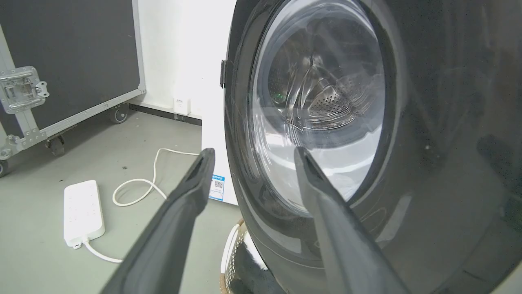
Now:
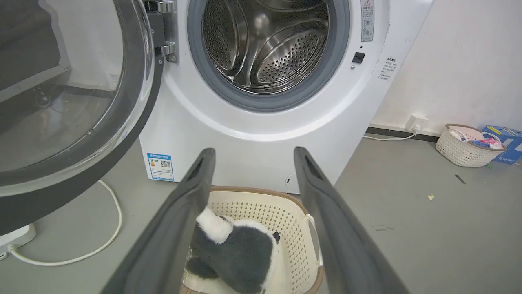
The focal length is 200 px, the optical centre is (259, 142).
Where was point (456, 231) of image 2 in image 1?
out of view
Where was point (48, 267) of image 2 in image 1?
[112, 263]
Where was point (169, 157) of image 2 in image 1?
[223, 178]
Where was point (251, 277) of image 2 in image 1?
out of view
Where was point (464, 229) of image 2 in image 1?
out of view
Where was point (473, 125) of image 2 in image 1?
out of view
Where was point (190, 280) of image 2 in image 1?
out of view
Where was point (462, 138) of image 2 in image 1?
out of view
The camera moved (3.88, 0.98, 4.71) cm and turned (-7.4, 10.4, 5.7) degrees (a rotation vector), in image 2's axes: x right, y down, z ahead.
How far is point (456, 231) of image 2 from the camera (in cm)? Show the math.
Match in image 1: out of view, so can't triangulate
Depth ≈ 69.9 cm
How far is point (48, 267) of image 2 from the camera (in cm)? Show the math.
Match in image 1: (112, 263)
Lens distortion: too large to triangulate
Depth ≈ 42.3 cm
